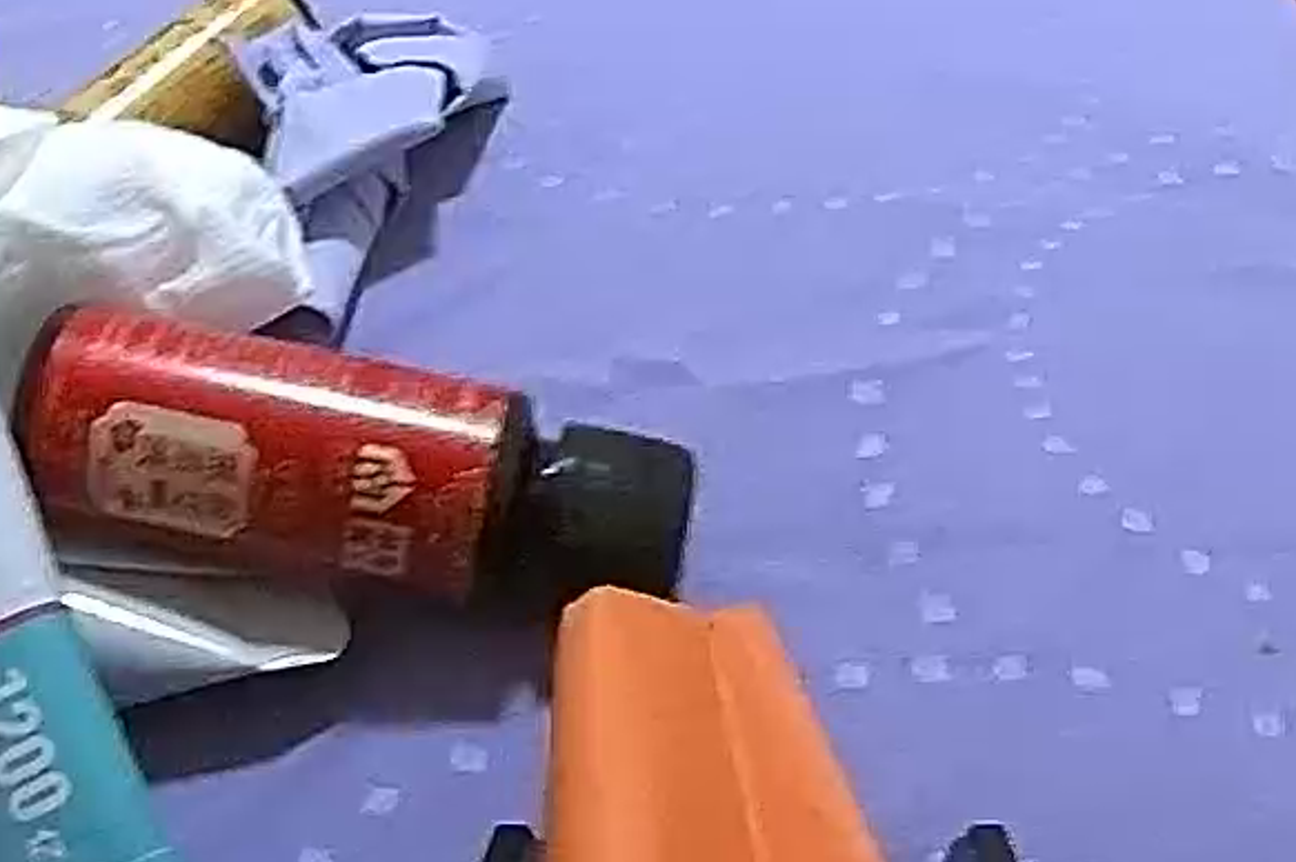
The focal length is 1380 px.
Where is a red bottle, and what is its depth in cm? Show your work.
Pixel: (274, 456)
Edges: (330, 577), (371, 361)
Apparent size = sqrt((371 - 330)^2 + (577 - 361)^2) = 220 px
Physical size: about 2.2 cm
Distance = focal length * physical size / apparent size = 1380 * 2.2 / 220 = 13.8 cm
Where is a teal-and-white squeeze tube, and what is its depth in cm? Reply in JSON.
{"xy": [27, 738], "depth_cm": 11.1}
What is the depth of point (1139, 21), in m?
0.227
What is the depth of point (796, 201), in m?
0.192
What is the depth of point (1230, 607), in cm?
14.6
